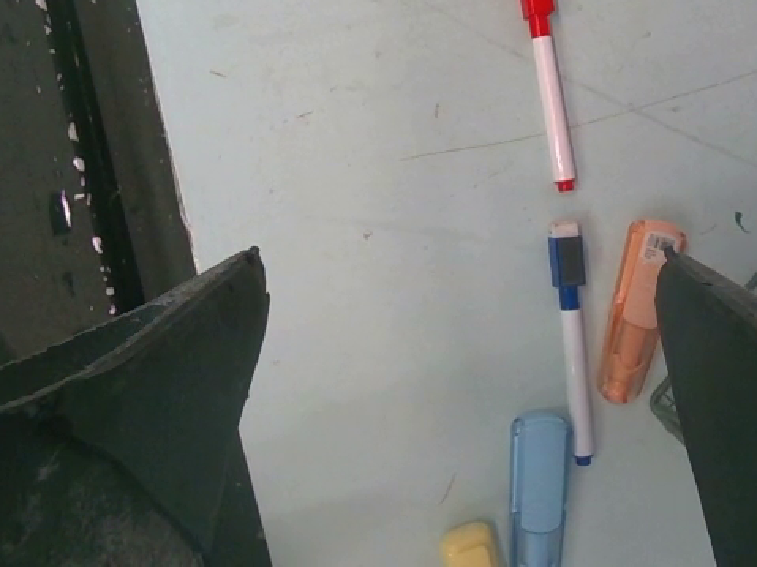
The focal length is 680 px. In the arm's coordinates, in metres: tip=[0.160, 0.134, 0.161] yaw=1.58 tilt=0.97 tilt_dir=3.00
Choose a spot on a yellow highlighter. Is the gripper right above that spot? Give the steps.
Yellow highlighter: pixel (463, 539)
Spot straight below the gripper: (388, 248)
Gap right in the picture ≈ 0.032 m
Gap up in the picture ≈ -0.125 m
Picture right, in the arm's axes = (cos(yaw), sin(yaw)) = (cos(1.58), sin(1.58)) = (-0.009, 1.000)
Picture up, in the arm's axes = (-sin(yaw), cos(yaw)) = (-1.000, -0.009)
Move = gap right * picture right + gap up * picture up = 0.032 * (-0.009, 1.000) + (-0.125) * (-1.000, -0.009) = (0.125, 0.033) m
Goal = tip + move = (0.160, 0.134) + (0.125, 0.033) = (0.285, 0.167) m
Distance to move = sqrt(0.125^2 + 0.033^2) = 0.129 m
Lined up (within 0.02 m)? 0.129 >= 0.02, so no
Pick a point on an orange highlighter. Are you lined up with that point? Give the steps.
Orange highlighter: pixel (655, 236)
Spot straight below the gripper: (388, 248)
Gap right in the picture ≈ 0.121 m
Gap up in the picture ≈ 0.005 m
Picture right, in the arm's axes = (cos(yaw), sin(yaw)) = (cos(1.58), sin(1.58)) = (-0.009, 1.000)
Picture up, in the arm's axes = (-sin(yaw), cos(yaw)) = (-1.000, -0.009)
Move = gap right * picture right + gap up * picture up = 0.121 * (-0.009, 1.000) + 0.005 * (-1.000, -0.009) = (-0.006, 0.121) m
Goal = tip + move = (0.160, 0.134) + (-0.006, 0.121) = (0.154, 0.255) m
Distance to move = sqrt((-0.006)^2 + 0.121^2) = 0.121 m
Lined up (within 0.02 m)? 0.121 >= 0.02, so no
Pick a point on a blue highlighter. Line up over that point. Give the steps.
Blue highlighter: pixel (542, 436)
Spot straight below the gripper: (388, 248)
Gap right in the picture ≈ 0.067 m
Gap up in the picture ≈ -0.083 m
Picture right, in the arm's axes = (cos(yaw), sin(yaw)) = (cos(1.58), sin(1.58)) = (-0.009, 1.000)
Picture up, in the arm's axes = (-sin(yaw), cos(yaw)) = (-1.000, -0.009)
Move = gap right * picture right + gap up * picture up = 0.067 * (-0.009, 1.000) + (-0.083) * (-1.000, -0.009) = (0.082, 0.068) m
Goal = tip + move = (0.160, 0.134) + (0.082, 0.068) = (0.242, 0.202) m
Distance to move = sqrt(0.082^2 + 0.068^2) = 0.107 m
Lined up already (within 0.02 m)? 0.107 >= 0.02, so no
